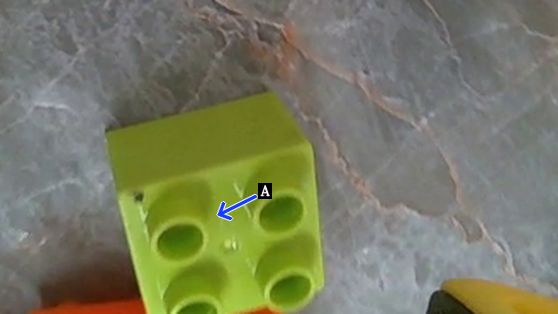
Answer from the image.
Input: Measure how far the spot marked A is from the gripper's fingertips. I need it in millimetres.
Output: 17 mm
